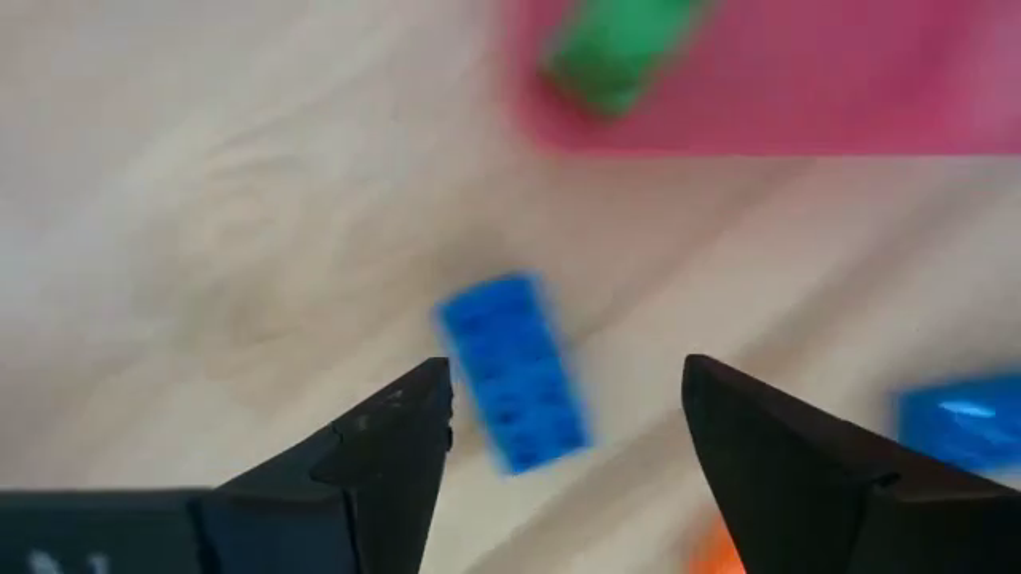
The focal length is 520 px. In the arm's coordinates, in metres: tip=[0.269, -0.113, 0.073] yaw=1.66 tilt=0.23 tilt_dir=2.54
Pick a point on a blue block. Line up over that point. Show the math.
Blue block: at (516, 375)
Spot straight below the gripper: (518, 318)
Offset right in the image ≈ -0.001 m
Offset up in the image ≈ -0.020 m
Image right, in the arm's axes = (cos(yaw), sin(yaw)) = (cos(1.66), sin(1.66)) = (-0.089, 0.996)
Image up, in the arm's axes = (-sin(yaw), cos(yaw)) = (-0.996, -0.089)
Move = offset right × image right + offset up × image up = -0.001 × (-0.089, 0.996) + (-0.020) × (-0.996, -0.089) = (0.020, 0.001) m
New position = tip + move = (0.269, -0.113) + (0.020, 0.001) = (0.289, -0.112) m
Length of the move = √(0.020² + 0.001²) = 0.02002 m
Lined up already (within 0.02 m)? 0.02002 ≥ 0.02, so no
